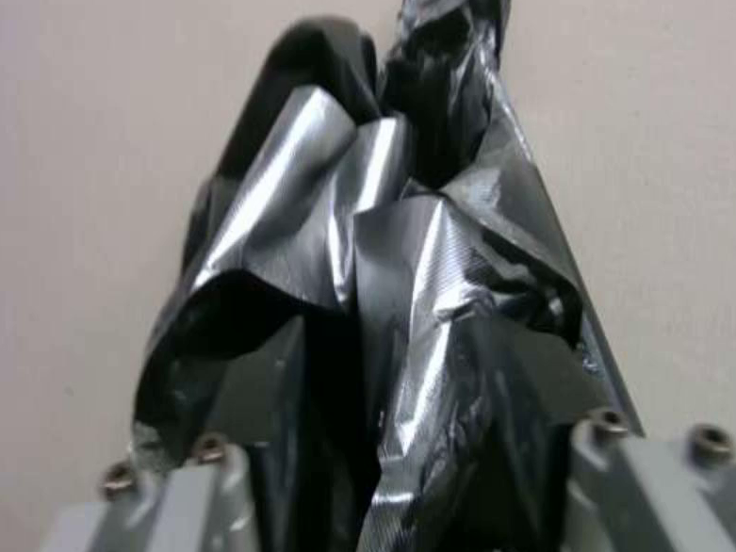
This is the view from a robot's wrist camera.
Give me the depth of the silvery sheen at [394, 270]. About 0.130 m
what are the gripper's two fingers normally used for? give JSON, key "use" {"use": "grasping and holding objects"}
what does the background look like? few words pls plain pale beige surface
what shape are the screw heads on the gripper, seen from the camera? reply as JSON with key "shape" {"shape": "round"}
